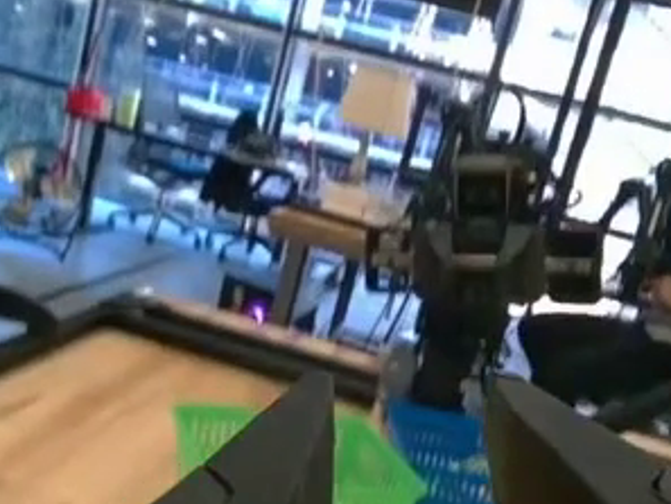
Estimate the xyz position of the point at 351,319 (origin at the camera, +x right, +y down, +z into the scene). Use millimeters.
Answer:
(70, 296, 3169)

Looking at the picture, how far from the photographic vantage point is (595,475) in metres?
0.072

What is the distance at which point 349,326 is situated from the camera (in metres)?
3.167

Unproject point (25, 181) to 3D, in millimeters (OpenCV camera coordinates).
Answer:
(-1787, -401, 4270)

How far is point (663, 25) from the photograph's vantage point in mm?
4313

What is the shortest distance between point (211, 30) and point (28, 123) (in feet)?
4.337

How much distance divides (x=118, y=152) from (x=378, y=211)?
294.6cm

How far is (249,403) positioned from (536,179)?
33.0 cm

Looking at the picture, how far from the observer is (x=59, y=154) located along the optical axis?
4.441 meters

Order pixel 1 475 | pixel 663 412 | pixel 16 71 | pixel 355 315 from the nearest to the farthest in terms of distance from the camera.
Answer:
pixel 1 475, pixel 663 412, pixel 355 315, pixel 16 71

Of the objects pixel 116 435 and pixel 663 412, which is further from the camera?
pixel 663 412

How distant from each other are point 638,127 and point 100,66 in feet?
11.085

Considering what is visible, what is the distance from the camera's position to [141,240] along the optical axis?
4.904m

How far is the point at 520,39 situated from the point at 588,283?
13.663 ft

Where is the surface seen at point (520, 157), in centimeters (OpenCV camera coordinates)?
(15.3, -7.8, 60.7)

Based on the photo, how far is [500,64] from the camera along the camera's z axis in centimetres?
437.7

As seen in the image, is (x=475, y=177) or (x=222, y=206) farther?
(x=222, y=206)

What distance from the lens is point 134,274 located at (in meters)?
4.084

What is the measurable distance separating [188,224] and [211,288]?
64.8cm

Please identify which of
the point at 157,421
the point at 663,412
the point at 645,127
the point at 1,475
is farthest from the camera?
the point at 645,127

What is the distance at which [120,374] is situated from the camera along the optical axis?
681 millimetres

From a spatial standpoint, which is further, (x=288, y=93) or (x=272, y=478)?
(x=288, y=93)

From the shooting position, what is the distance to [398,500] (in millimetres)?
468
